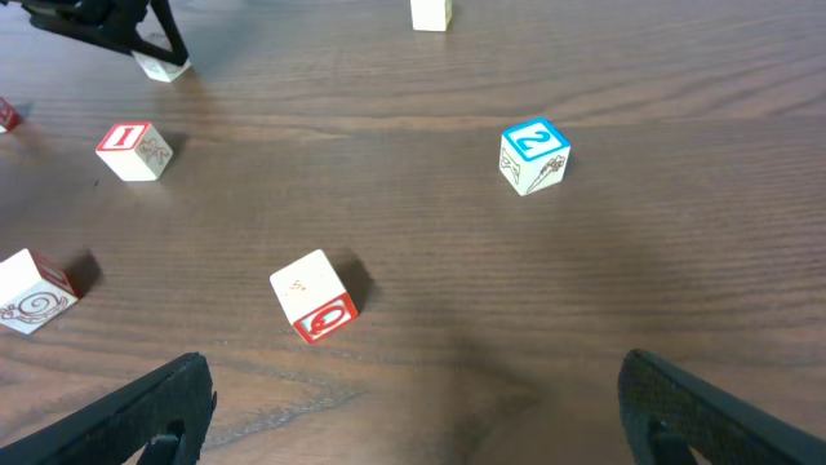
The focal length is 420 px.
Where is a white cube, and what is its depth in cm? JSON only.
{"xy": [534, 153], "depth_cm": 23.7}
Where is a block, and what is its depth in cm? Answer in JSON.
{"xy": [311, 292], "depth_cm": 20.5}
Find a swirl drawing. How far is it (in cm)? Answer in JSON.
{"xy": [41, 305], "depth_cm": 23.4}
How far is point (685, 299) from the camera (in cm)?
21.0
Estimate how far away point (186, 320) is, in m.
0.234
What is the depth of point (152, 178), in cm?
30.3
